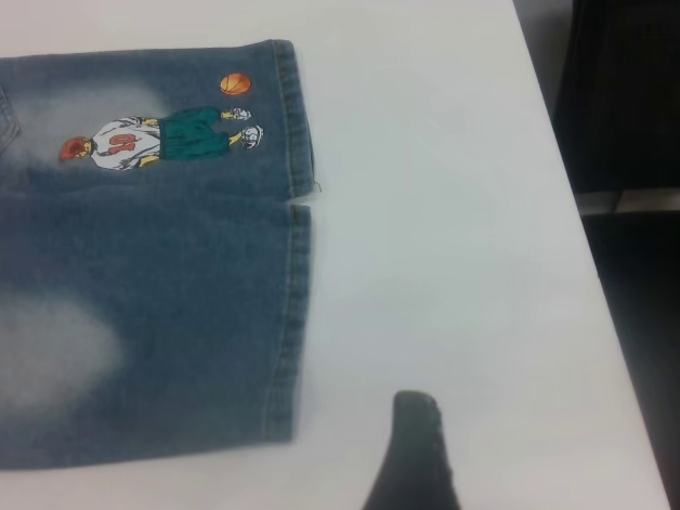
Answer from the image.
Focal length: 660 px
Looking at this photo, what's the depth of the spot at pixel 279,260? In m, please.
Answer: 0.474 meters
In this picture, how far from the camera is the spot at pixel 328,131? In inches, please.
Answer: 21.4 inches
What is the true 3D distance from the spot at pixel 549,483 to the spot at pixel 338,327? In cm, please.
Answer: 15.9 centimeters
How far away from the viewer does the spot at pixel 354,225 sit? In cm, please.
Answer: 48.9 centimeters
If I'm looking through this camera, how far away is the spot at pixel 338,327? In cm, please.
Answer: 44.4 centimeters
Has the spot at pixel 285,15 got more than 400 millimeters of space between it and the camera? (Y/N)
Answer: Y
